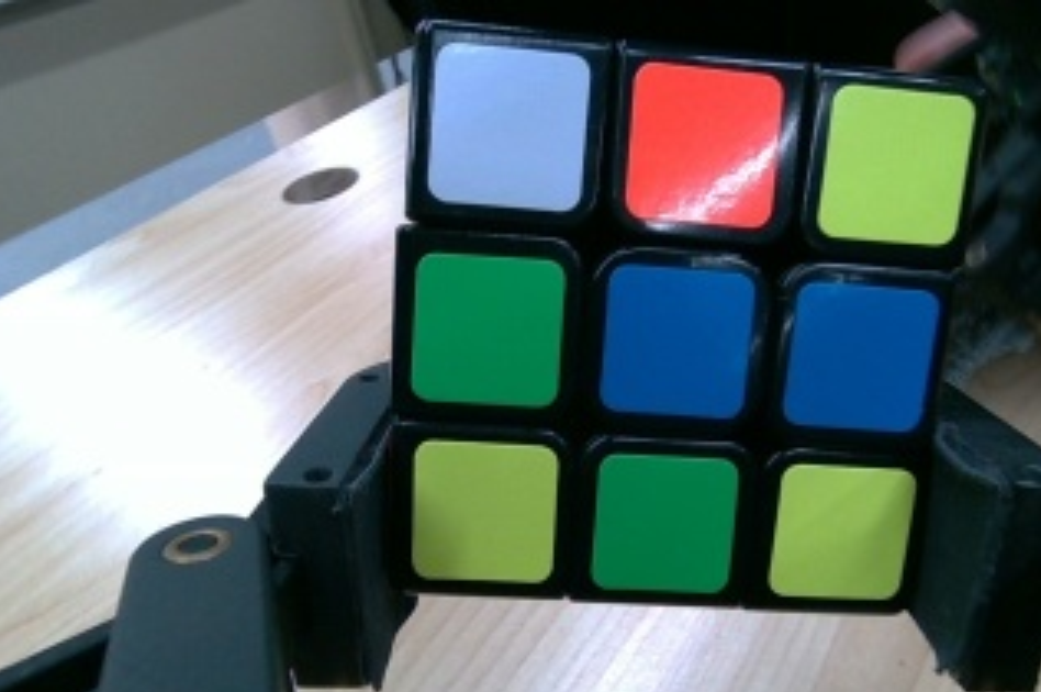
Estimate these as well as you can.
Compute the depth of the multicoloured puzzle cube in camera coordinates. Report lengths in cm. A rough figure will do. Format: JSON
Answer:
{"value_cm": 8}
In this image, is the multicoloured puzzle cube narrower than 5 cm? Format: JSON
Answer:
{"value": false}
